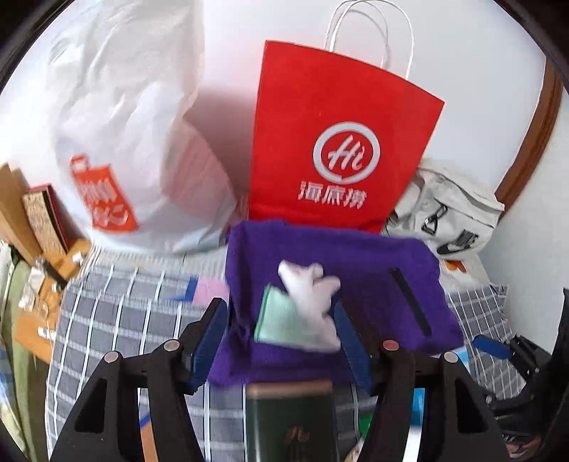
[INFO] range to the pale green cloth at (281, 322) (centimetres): 24
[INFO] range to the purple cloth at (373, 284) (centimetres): 32
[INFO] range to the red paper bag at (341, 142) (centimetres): 23
